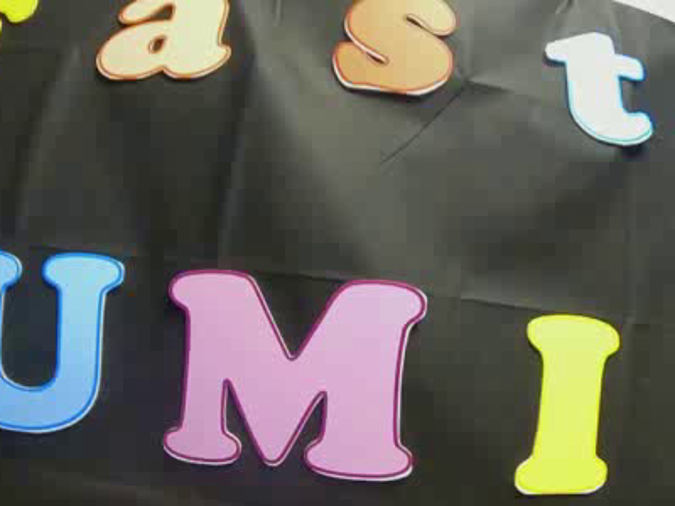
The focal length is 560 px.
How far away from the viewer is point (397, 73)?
87.3 cm

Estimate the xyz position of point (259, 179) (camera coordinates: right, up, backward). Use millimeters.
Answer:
(-117, 126, -802)

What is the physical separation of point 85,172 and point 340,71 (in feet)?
1.471

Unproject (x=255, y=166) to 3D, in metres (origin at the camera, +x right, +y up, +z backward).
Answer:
(-0.123, 0.151, -0.806)

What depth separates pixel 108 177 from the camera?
31.05 inches

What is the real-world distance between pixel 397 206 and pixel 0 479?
2.677ft

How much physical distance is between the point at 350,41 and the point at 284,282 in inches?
19.25

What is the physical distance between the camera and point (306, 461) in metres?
0.727

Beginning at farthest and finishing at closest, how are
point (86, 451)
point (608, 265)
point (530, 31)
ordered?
point (530, 31) > point (608, 265) > point (86, 451)

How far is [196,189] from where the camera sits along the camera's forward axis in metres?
0.794

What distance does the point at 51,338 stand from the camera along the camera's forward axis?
2.401ft

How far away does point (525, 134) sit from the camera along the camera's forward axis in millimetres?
882

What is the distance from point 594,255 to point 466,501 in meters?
0.503

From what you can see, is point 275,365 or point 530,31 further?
point 530,31

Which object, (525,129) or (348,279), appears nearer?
(348,279)

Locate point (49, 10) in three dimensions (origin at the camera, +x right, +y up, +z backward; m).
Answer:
(-0.538, 0.538, -0.826)

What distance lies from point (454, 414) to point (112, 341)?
0.523 meters

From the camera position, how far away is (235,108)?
32.33 inches

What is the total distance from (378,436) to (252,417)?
0.608ft

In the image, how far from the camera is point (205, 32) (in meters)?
0.852

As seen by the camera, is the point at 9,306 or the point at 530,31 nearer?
the point at 9,306

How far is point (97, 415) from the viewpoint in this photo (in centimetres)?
72.3

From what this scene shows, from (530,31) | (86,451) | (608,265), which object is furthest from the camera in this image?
(530,31)
